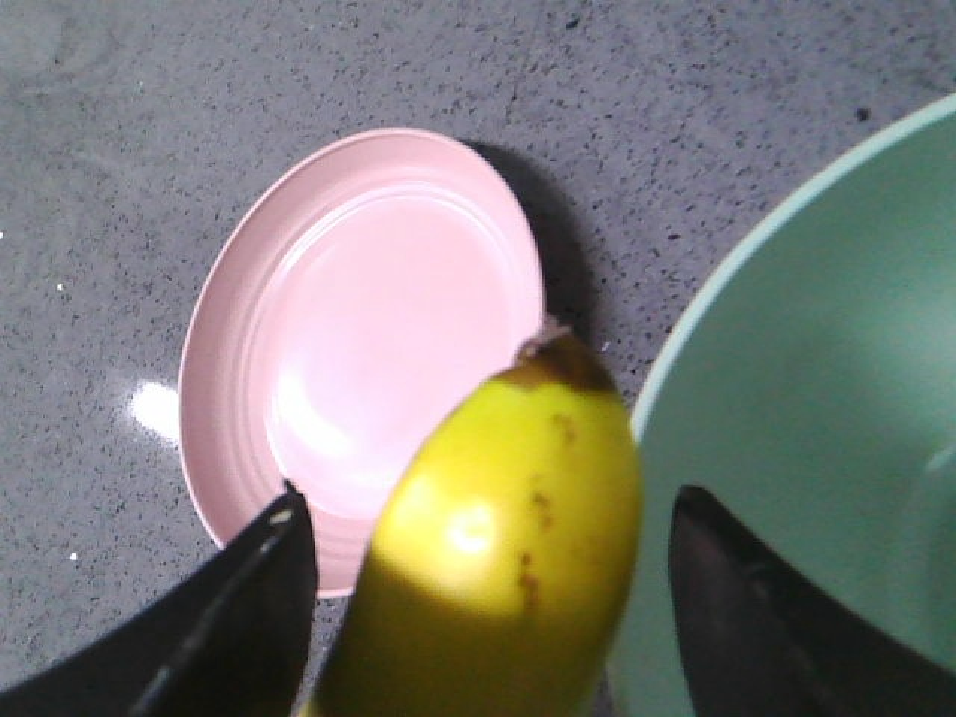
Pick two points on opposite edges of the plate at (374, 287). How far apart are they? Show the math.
True size ≈ 18.9 cm
Edges: (207, 529), (475, 154)
Size in pixels = √((475 − 207)² + (529 − 154)²) = 461 px
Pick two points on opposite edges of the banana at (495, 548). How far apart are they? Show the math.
True size ≈ 3.4 cm
Edges: (388, 505), (625, 600)
Size in pixels = √((625 − 388)² + (600 − 505)²) = 255 px
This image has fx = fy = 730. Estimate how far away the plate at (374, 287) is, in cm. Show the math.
Depth = focal length × true size / size in pixels = 730 × 18.9 / 461 = 29.9 cm
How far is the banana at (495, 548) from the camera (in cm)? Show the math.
Depth = focal length × true size / size in pixels = 730 × 3.4 / 255 = 9.7 cm
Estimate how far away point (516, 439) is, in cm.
9.4
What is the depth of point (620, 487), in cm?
9.6
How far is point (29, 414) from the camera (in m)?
0.454
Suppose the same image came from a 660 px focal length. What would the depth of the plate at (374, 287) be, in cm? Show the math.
Depth = focal length × true size / size in pixels = 660 × 18.9 / 461 = 27.1 cm
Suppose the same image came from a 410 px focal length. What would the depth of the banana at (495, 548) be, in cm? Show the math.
Depth = focal length × true size / size in pixels = 410 × 3.4 / 255 = 5.5 cm
